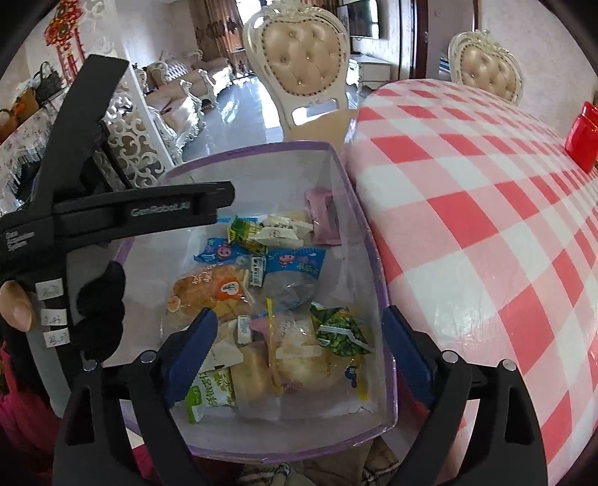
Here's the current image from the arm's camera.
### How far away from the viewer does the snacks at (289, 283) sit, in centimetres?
Around 24.6 cm.

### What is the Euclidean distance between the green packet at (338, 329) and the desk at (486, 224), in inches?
Just about 6.4 in.

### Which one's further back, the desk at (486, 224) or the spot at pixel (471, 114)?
The spot at pixel (471, 114), I'd say.

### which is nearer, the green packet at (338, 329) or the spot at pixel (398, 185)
It looks like the green packet at (338, 329) is nearer.

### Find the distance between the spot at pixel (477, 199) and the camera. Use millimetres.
The camera is 174 mm from the spot at pixel (477, 199).

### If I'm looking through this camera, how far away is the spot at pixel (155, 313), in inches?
Around 9.3 in.

